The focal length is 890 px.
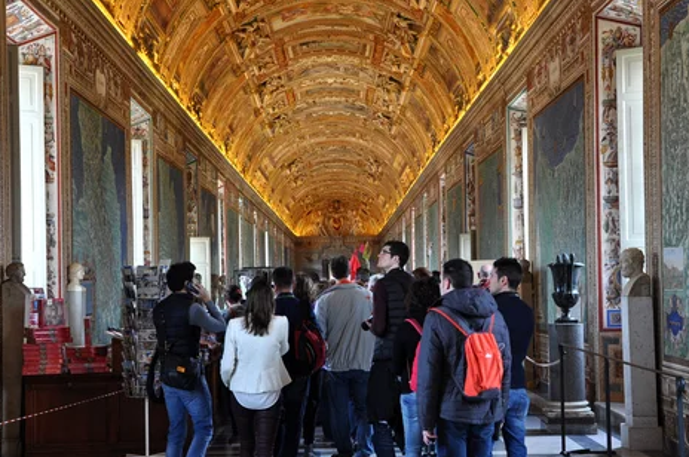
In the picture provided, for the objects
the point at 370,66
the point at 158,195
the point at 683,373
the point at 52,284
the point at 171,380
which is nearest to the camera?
the point at 171,380

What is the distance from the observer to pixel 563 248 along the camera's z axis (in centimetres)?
1471

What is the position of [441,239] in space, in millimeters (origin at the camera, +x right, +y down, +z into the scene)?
(3314, 380, 30296)

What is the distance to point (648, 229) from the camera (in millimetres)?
10636

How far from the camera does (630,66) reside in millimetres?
12890

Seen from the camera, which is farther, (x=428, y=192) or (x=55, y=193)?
(x=428, y=192)

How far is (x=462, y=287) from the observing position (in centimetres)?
580

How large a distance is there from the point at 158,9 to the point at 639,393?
12.4 metres

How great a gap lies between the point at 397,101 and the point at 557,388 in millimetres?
20102

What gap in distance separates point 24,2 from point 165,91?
820cm

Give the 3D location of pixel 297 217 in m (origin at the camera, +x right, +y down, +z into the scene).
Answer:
(-3.37, -0.80, 63.82)

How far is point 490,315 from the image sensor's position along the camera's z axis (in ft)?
18.9

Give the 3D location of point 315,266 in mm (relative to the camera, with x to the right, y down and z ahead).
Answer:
(-2204, 2879, 67325)

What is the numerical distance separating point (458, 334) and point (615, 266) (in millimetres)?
7851

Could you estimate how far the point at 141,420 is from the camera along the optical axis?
32.0 feet

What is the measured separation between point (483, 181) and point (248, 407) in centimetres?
1575

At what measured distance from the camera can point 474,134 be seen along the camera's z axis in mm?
22861

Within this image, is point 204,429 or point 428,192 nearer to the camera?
point 204,429

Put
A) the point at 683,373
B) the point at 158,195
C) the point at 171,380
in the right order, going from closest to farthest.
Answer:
the point at 171,380 < the point at 683,373 < the point at 158,195

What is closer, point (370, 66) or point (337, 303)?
point (337, 303)

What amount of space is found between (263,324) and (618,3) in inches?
317

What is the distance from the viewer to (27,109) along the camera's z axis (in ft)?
41.4

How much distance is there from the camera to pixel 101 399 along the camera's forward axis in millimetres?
9813
